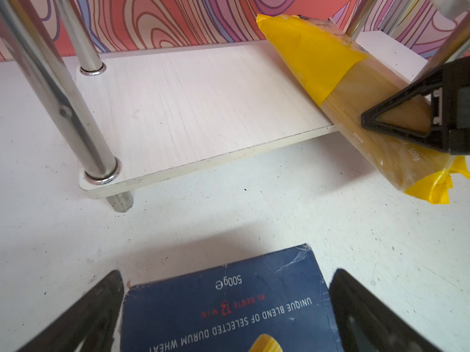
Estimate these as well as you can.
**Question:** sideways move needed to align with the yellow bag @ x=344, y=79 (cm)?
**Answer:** right: 14.3

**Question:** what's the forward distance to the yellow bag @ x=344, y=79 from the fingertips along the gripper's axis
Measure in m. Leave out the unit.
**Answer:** 0.195

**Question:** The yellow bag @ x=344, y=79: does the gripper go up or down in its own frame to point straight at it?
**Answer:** up

